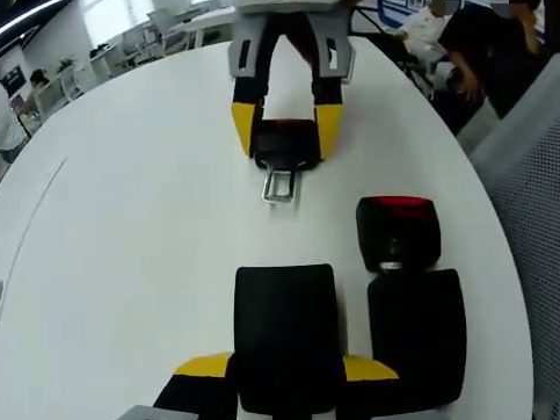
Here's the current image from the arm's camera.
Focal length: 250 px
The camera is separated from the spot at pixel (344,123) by 24.4 centimetres.
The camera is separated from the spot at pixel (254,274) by 12.3 centimetres.
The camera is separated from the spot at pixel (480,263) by 14.1 centimetres.
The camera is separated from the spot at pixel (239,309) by 11.4 centimetres.
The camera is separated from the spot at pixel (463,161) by 20.5 centimetres.
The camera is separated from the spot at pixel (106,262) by 17.0 centimetres.
